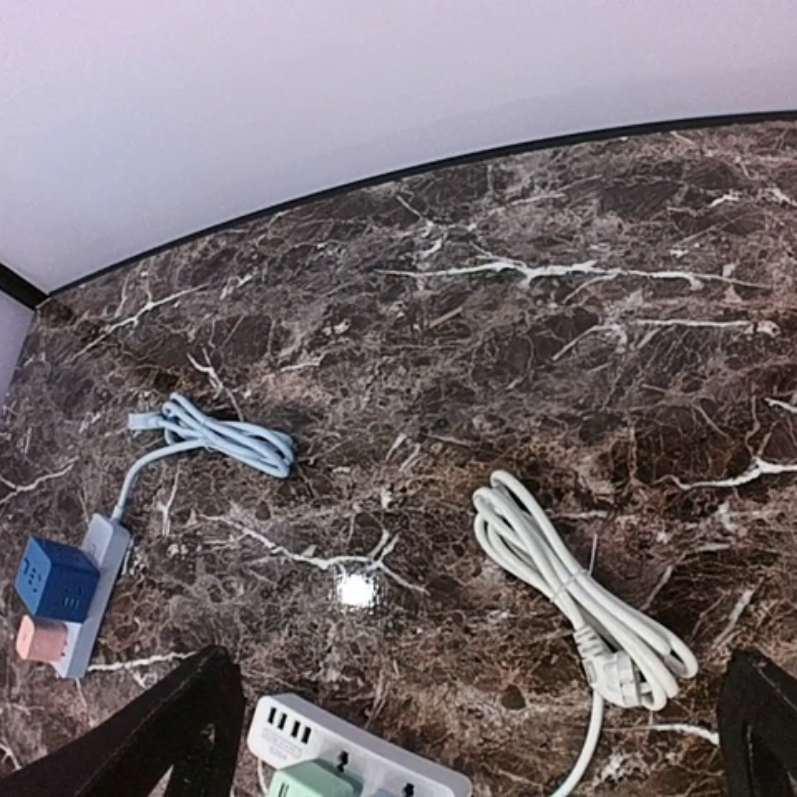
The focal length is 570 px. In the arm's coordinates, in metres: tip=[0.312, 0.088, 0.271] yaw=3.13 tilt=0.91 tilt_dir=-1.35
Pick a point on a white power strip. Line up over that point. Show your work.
White power strip: at (291, 731)
Where the gripper would land: (603, 653)
Gap right in the image ≈ -0.210 m
Gap up in the image ≈ -0.061 m
Image right, in the arm's axes = (cos(yaw), sin(yaw)) = (cos(3.13), sin(3.13)) = (-1.000, 0.012)
Image up, in the arm's axes = (-sin(yaw), cos(yaw)) = (-0.012, -1.000)
Move = gap right · image right + gap up · image up = -0.210 · (-1.000, 0.012) + (-0.061) · (-0.012, -1.000) = (0.211, 0.058) m
Goal = tip + move = (0.312, 0.088) + (0.211, 0.058) = (0.523, 0.146) m
Distance to move = √(0.211² + 0.058²) = 0.219 m
Lined up already (within 0.02 m)? 0.219 ≥ 0.02, so no
